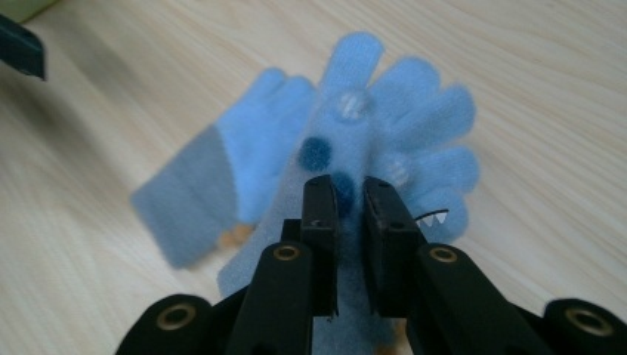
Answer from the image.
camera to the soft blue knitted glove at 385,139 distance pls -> 100 millimetres
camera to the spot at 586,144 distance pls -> 195 millimetres
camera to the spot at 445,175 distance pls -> 106 millimetres
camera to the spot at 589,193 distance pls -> 186 millimetres
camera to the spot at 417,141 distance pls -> 104 millimetres
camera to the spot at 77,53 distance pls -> 236 millimetres
